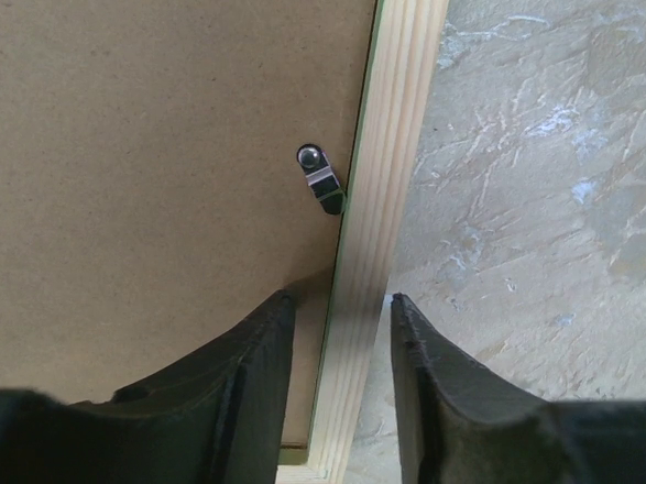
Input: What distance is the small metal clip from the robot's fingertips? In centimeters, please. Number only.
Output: 4.8
